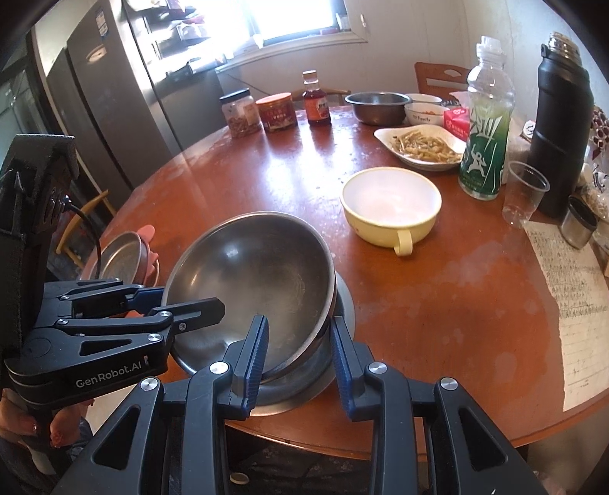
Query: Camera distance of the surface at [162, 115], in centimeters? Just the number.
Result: 82.9
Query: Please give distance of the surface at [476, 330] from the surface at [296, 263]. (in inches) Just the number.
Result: 6.8
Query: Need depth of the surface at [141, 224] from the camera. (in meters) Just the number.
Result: 0.423
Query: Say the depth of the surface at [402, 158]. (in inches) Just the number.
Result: 12.7
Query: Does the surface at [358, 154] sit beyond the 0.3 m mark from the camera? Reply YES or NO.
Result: YES
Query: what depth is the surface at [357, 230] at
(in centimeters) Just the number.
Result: 24.1
